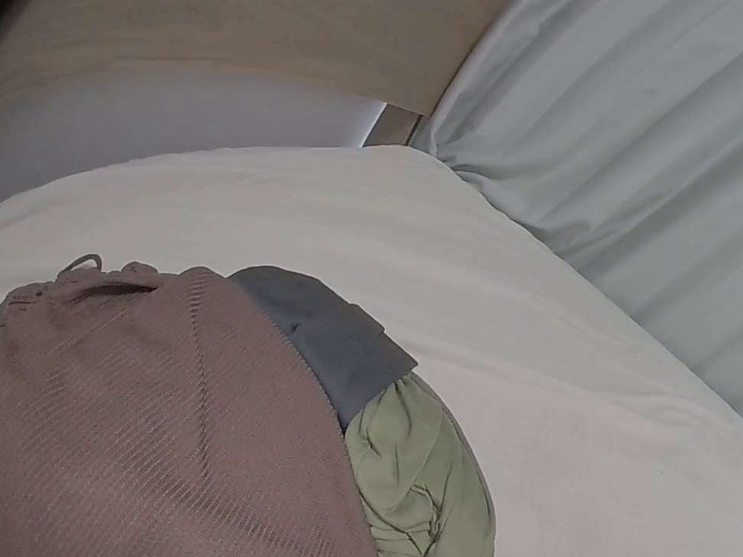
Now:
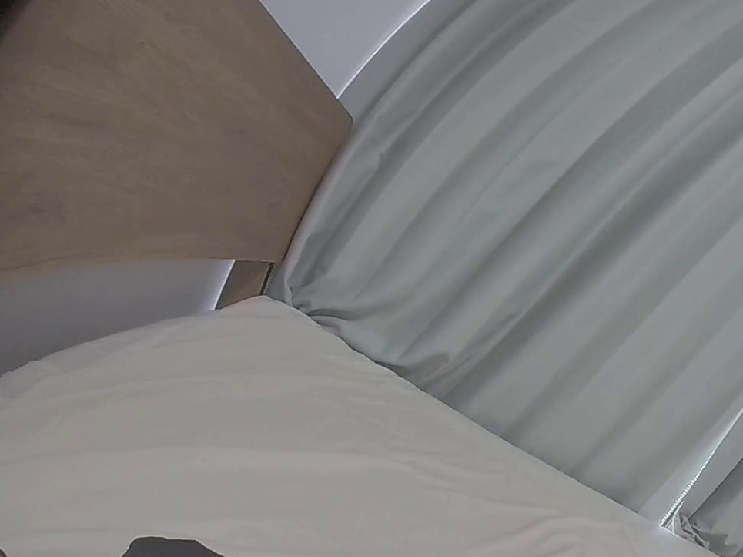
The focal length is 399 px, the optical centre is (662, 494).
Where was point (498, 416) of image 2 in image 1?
[630, 296]
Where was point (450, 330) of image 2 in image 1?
[595, 199]
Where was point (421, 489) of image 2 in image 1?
[552, 328]
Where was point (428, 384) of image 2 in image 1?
[565, 251]
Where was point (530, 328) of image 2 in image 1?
[677, 210]
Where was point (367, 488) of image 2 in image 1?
[499, 310]
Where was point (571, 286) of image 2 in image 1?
[726, 173]
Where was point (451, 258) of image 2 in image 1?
[605, 128]
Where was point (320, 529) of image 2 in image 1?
[448, 325]
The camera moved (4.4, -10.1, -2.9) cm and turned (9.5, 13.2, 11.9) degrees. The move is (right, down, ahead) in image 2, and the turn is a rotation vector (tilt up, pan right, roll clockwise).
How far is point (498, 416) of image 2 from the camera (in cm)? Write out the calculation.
Same point in image 1: (630, 296)
Lens distortion: too large to triangulate
Depth ≈ 109.2 cm
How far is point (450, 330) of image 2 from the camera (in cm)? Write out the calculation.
Same point in image 1: (595, 199)
Lens distortion: too large to triangulate
Depth ≈ 91.2 cm
